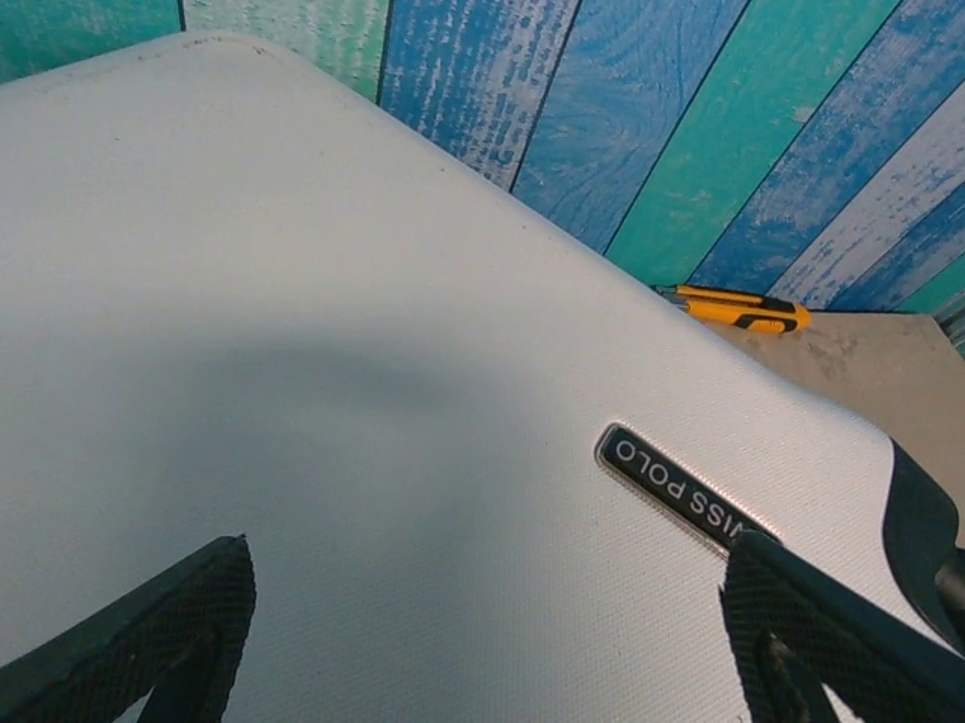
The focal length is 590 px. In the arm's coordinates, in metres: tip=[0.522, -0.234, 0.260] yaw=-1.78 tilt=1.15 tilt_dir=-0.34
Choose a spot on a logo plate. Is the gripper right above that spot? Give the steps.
Logo plate: at (686, 491)
Going straight down, the gripper lands at: (440, 620)
Gap right in the image ~ 0.063 m
Gap up in the image ~ 0.035 m
Image right, in the arm's axes = (cos(yaw), sin(yaw)) = (cos(-1.78), sin(-1.78)) = (-0.208, -0.978)
Image up, in the arm's axes = (-sin(yaw), cos(yaw)) = (0.978, -0.208)
Move = gap right * image right + gap up * image up = 0.063 * (-0.208, -0.978) + 0.035 * (0.978, -0.208) = (0.021, -0.069) m
Target = tip + move = (0.522, -0.234) + (0.021, -0.069) = (0.543, -0.303) m
Length of the move = sqrt(0.021**2 + (-0.069)**2) = 0.072 m
Lined up (within 0.02 m)? 0.072 >= 0.02, so no
